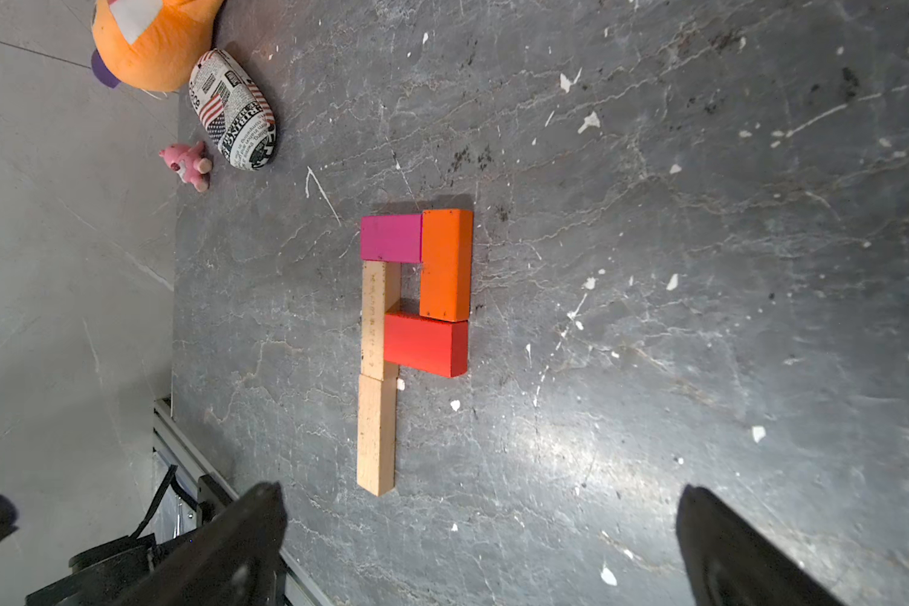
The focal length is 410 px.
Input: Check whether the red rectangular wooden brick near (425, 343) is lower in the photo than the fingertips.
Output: no
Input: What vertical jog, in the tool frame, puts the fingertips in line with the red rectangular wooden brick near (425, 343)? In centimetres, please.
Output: down by 5.7
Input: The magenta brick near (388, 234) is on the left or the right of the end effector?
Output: left
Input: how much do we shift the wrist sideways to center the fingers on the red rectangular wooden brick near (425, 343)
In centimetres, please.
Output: left by 3.9
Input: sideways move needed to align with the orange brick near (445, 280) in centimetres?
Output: left by 2.6
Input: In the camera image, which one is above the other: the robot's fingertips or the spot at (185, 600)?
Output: the robot's fingertips
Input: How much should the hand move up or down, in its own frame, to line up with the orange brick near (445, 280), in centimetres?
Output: down by 2.1
